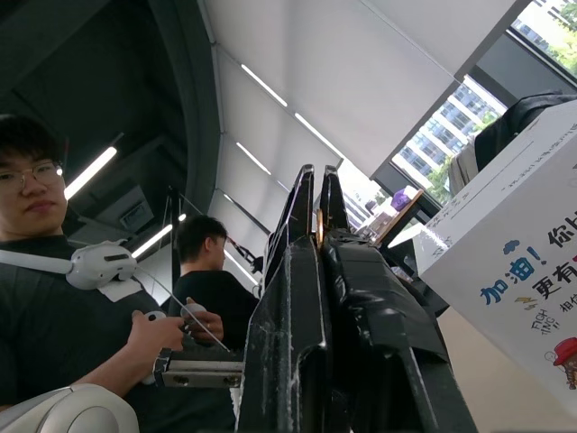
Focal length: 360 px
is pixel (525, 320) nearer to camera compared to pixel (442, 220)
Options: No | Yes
Yes
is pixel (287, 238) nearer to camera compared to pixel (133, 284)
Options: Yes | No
Yes
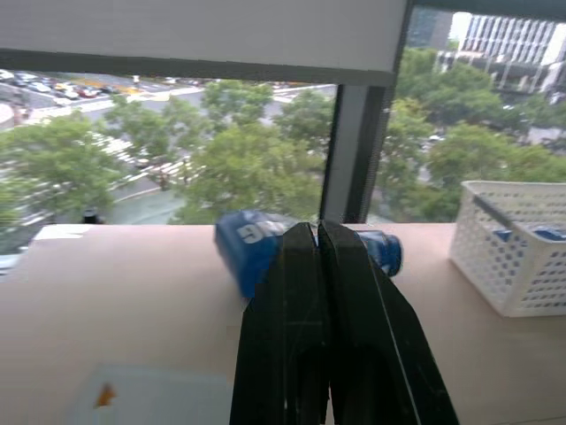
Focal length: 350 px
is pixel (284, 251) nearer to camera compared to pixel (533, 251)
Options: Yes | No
Yes
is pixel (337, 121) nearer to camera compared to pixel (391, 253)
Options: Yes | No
No
